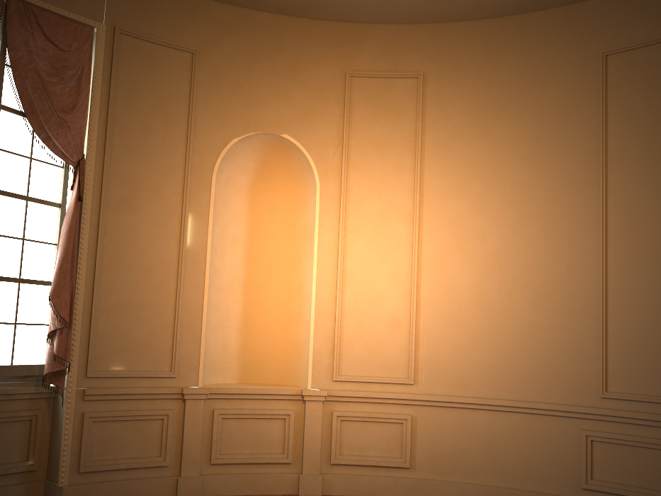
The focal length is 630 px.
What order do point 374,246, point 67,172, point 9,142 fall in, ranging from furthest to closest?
1. point 374,246
2. point 67,172
3. point 9,142

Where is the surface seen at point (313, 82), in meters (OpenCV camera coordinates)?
(-0.15, -1.51, 5.82)

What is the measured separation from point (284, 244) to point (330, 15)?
2134 millimetres

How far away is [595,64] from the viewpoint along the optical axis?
205 inches

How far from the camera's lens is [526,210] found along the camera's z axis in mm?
5329

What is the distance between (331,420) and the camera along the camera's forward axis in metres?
5.43

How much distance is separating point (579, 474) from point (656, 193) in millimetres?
2265

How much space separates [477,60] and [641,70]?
1.38 meters

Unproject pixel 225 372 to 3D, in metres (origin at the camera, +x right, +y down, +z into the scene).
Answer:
(-0.95, 1.13, 5.72)

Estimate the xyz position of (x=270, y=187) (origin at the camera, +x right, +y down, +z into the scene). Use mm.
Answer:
(-576, -579, 6066)

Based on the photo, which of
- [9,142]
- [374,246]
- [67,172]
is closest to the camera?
[9,142]

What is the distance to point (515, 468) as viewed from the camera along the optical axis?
5.06 m

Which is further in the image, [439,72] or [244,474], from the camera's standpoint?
[439,72]

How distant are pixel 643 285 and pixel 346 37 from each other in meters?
3.38

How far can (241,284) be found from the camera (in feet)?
19.3

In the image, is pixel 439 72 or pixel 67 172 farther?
pixel 439 72

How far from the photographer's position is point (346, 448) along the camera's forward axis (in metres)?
5.40

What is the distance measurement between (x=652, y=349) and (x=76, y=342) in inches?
171

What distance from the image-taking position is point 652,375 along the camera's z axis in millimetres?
4599

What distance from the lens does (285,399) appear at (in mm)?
5420

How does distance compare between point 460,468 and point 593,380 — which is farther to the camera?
point 460,468

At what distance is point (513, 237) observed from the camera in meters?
5.34

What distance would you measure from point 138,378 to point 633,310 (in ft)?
12.9
